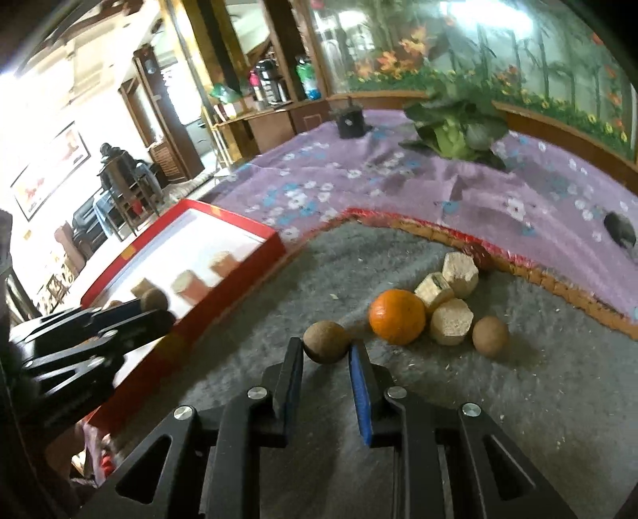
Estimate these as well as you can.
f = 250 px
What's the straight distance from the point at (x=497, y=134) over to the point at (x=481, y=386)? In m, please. 0.29 metres.
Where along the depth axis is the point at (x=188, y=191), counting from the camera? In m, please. 2.72 metres.
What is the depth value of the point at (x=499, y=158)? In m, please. 0.26 metres.
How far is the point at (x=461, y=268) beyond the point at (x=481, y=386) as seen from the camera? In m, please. 0.03 metres.
